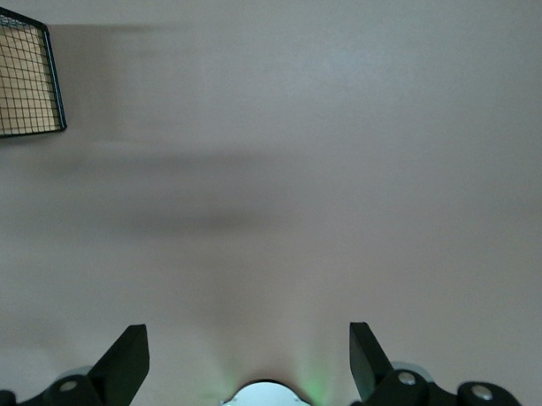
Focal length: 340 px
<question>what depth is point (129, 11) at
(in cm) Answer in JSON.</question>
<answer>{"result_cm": 50.4}</answer>
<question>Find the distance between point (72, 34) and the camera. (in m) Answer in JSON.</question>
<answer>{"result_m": 0.515}</answer>
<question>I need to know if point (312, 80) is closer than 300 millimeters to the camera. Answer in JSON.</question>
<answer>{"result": false}</answer>
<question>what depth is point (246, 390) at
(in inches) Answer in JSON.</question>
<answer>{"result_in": 26.8}</answer>
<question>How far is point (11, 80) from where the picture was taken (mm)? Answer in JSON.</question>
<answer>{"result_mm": 444}</answer>
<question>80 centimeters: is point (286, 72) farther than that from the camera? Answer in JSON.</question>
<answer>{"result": false}</answer>
